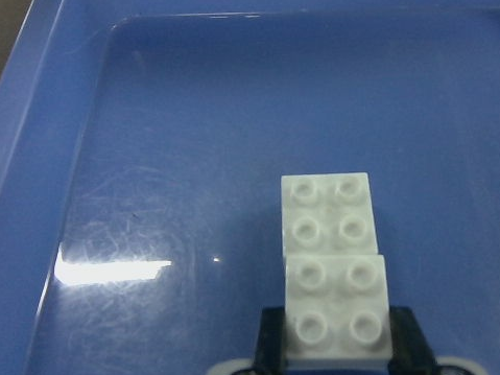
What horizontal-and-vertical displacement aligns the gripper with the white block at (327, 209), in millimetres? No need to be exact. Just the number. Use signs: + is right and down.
[-2, -40]
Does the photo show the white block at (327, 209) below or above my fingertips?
above
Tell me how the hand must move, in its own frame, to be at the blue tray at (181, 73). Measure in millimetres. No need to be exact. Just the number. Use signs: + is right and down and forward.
[-70, -92, 84]
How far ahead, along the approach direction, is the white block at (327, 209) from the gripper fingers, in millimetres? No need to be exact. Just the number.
15
